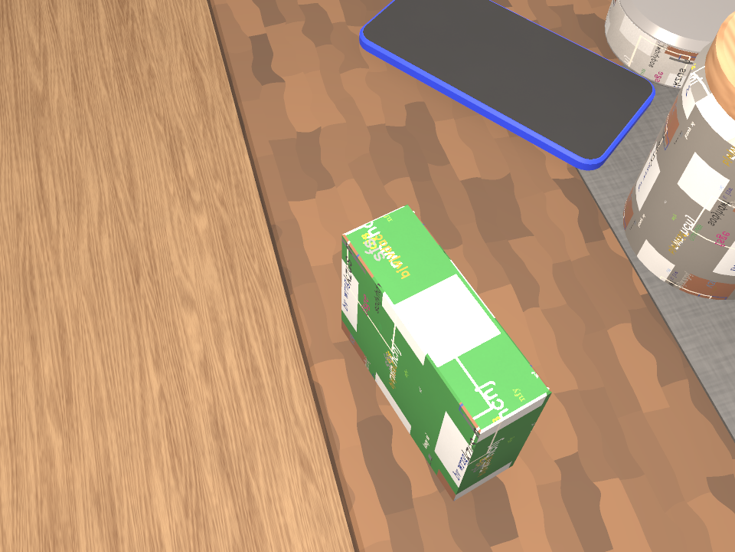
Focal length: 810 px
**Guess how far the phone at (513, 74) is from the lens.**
44.8 cm

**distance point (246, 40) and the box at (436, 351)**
26.7 cm

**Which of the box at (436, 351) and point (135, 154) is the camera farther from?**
point (135, 154)

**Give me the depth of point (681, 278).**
37.2 cm

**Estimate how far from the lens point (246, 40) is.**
47.0 cm

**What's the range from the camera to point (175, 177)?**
130.5 cm

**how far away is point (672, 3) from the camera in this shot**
44.3 cm

